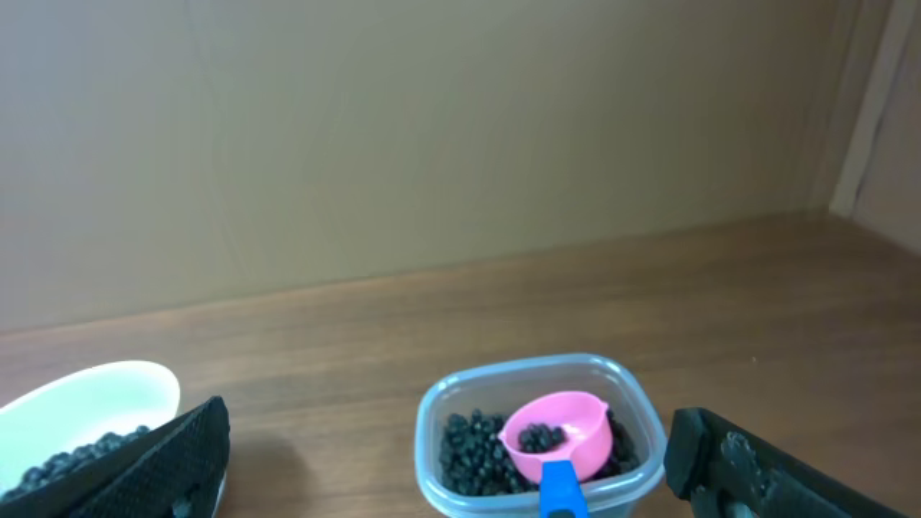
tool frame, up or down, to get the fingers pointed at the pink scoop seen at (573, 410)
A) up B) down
B) down
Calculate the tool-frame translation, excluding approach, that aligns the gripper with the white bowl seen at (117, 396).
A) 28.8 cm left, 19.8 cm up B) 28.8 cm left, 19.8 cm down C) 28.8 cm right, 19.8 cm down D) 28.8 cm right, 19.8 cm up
B) 28.8 cm left, 19.8 cm down
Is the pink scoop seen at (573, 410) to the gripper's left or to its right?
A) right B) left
A) right
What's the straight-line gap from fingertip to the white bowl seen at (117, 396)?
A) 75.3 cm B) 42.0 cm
B) 42.0 cm
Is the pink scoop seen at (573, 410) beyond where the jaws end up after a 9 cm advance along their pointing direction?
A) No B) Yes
B) Yes
